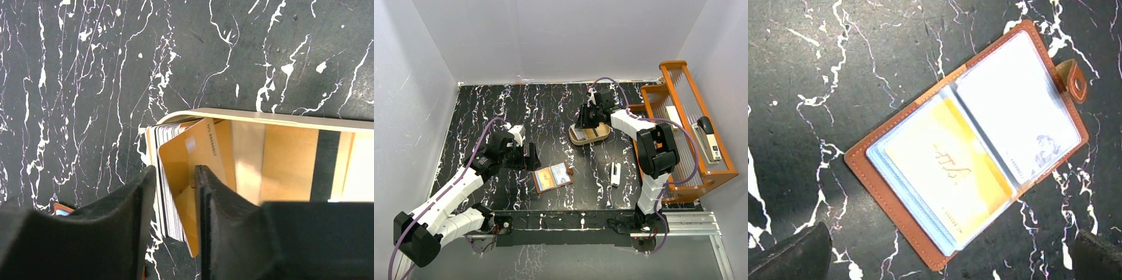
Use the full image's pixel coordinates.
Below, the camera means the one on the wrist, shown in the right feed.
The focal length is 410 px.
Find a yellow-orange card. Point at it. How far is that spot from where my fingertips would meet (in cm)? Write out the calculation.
Where the fingertips would meet: at (948, 234), depth ~ 14.9 cm
Yellow-orange card: at (946, 175), depth ~ 27.0 cm
Forward = object depth - fingertip depth = 27.0 - 14.9 = 12.1 cm
Right of the fingertips ~ -0.3 cm
Down from the fingertips ~ -2.4 cm
Straight-line distance = sqrt(forward**2 + right**2 + down**2) = sqrt(12.1**2 + (-0.3)**2 + (-2.4)**2) = 12.3 cm
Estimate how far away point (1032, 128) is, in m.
0.289
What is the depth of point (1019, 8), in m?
0.283
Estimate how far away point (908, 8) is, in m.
0.253
